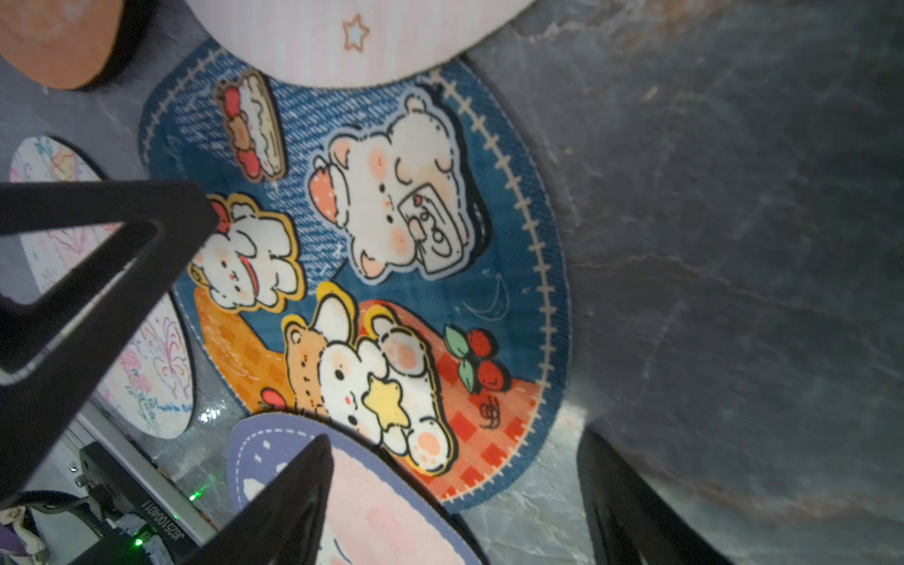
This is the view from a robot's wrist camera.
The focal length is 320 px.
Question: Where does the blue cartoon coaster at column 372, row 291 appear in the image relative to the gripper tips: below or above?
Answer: above

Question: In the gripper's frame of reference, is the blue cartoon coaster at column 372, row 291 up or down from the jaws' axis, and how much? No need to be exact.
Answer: up by 4 centimetres

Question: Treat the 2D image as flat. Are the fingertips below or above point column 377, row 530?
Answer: above

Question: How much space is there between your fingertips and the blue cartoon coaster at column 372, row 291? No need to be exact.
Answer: ~5 centimetres

